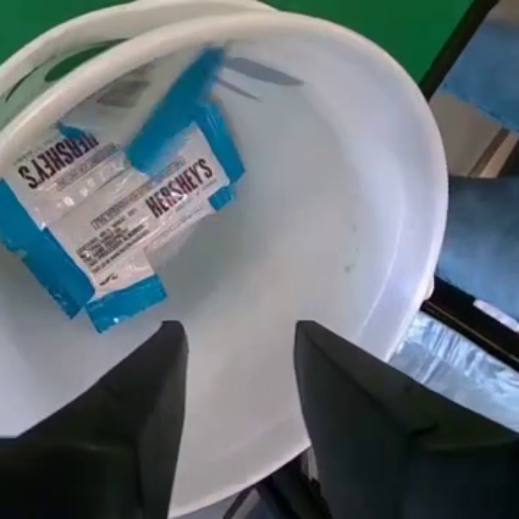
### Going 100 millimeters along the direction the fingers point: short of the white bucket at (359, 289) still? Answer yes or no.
No

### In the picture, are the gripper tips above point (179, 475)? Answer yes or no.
Yes

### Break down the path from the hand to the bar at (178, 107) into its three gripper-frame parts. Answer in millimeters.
20 millimeters left / 51 millimeters up / 80 millimeters forward

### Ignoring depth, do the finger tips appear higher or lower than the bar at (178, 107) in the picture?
Lower

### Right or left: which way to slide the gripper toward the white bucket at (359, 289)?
Right

